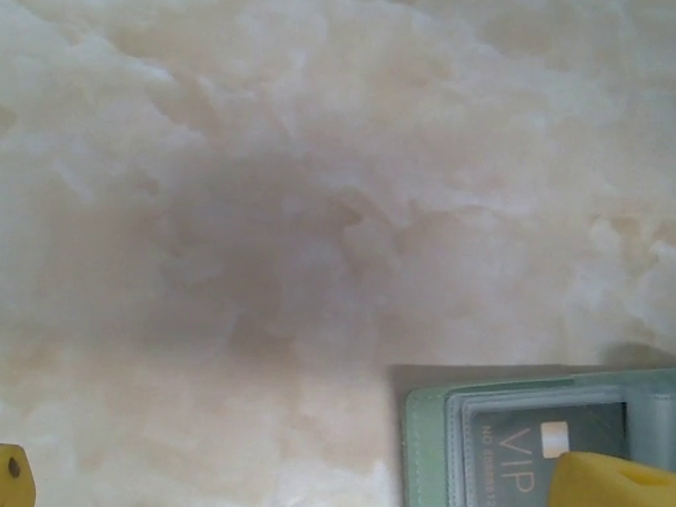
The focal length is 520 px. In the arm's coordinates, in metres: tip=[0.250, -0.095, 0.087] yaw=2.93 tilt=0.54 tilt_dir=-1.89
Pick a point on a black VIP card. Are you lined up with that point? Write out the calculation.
Black VIP card: at (521, 442)
Going straight down, the gripper lands at: (275, 408)
Error right in the image ≈ 0.079 m
Error up in the image ≈ -0.010 m
Image right, in the arm's axes = (cos(yaw), sin(yaw)) = (cos(2.93), sin(2.93)) = (-0.978, 0.210)
Image up, in the arm's axes = (-sin(yaw), cos(yaw)) = (-0.210, -0.978)
Move = error right × image right + error up × image up = 0.079 × (-0.978, 0.210) + (-0.010) × (-0.210, -0.978) = (-0.075, 0.026) m
Target = tip + move = (0.250, -0.095) + (-0.075, 0.026) = (0.175, -0.069) m
Length of the move = √((-0.075)² + 0.026²) = 0.079 m
Lined up (within 0.02 m)? 0.079 ≥ 0.02, so no
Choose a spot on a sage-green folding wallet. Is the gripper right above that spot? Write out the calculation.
Sage-green folding wallet: at (485, 445)
Going straight down, the gripper lands at: (275, 408)
Error right in the image ≈ 0.068 m
Error up in the image ≈ -0.011 m
Image right, in the arm's axes = (cos(yaw), sin(yaw)) = (cos(2.93), sin(2.93)) = (-0.978, 0.210)
Image up, in the arm's axes = (-sin(yaw), cos(yaw)) = (-0.210, -0.978)
Move = error right × image right + error up × image up = 0.068 × (-0.978, 0.210) + (-0.011) × (-0.210, -0.978) = (-0.064, 0.025) m
Target = tip + move = (0.250, -0.095) + (-0.064, 0.025) = (0.186, -0.070) m
Length of the move = √((-0.064)² + 0.025²) = 0.069 m
Lined up (within 0.02 m)? 0.069 ≥ 0.02, so no
